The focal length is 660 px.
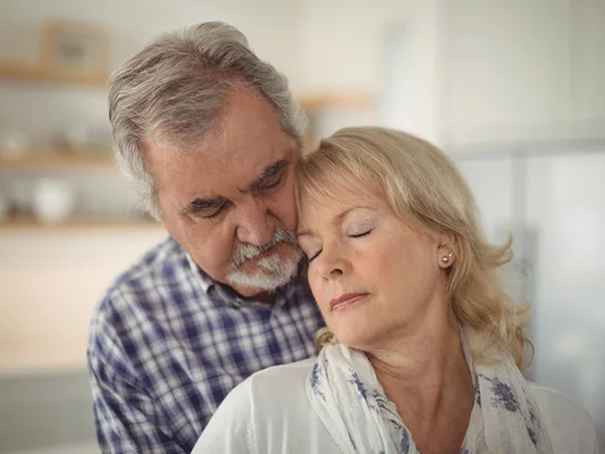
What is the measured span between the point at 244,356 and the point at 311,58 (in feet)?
12.1

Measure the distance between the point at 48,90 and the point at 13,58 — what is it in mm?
262

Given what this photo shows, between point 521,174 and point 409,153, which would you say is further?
point 521,174

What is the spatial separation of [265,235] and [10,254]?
3296 millimetres

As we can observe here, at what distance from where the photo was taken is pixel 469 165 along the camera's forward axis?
3.20 meters

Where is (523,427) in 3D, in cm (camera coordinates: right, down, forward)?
(38, 35, 115)

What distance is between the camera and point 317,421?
1.10m

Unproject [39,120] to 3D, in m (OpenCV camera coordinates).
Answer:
(-1.62, -0.65, 4.09)

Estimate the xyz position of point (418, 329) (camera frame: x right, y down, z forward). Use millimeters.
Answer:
(204, 181, 1166)

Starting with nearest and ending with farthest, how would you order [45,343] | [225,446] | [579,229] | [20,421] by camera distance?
[225,446], [579,229], [20,421], [45,343]

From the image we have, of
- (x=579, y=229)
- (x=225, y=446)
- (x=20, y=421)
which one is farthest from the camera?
(x=20, y=421)

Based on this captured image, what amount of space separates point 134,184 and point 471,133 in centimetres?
230

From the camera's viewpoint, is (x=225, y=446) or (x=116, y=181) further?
(x=116, y=181)

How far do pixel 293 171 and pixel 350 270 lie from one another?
235 millimetres

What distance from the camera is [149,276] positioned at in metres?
1.48

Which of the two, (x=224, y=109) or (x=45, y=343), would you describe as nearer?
(x=224, y=109)

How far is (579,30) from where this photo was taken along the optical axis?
8.91 feet

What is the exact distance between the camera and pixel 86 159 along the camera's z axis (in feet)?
13.2

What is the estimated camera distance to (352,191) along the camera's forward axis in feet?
3.71

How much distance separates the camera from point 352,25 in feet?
14.3

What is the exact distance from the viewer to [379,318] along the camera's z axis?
110 cm

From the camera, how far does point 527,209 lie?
2.87m

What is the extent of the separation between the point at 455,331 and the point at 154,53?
0.75m
